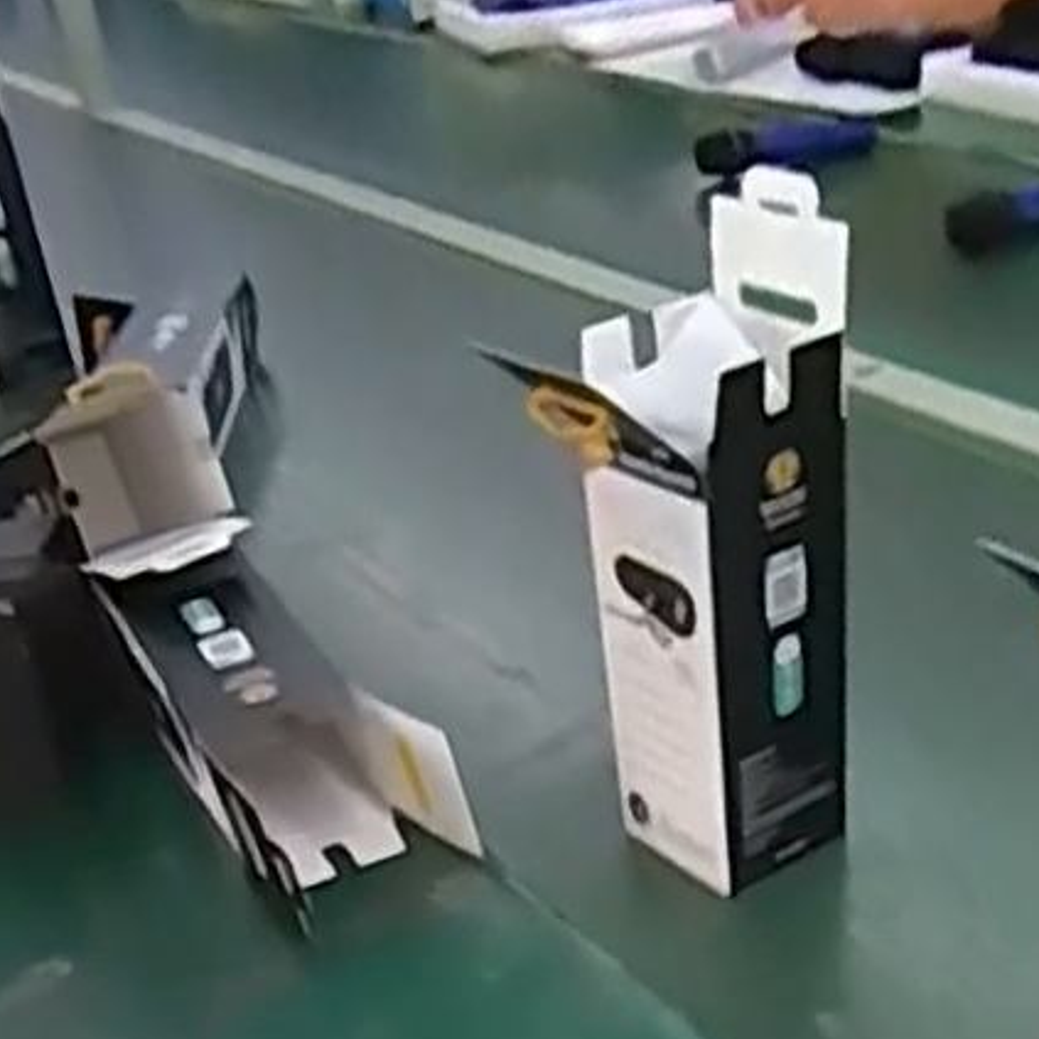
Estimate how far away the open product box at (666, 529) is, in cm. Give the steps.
Edge pixels: (771, 168), (721, 894)
Actual span ≈ 29.8 cm
Span in the image = sqrt((771 - 721)^2 + (894 - 168)^2) = 728 px
Focal length ≈ 1690 px
Distance = focal length * actual span / span in the image = 1690 * 29.8 / 728 = 69.2 cm
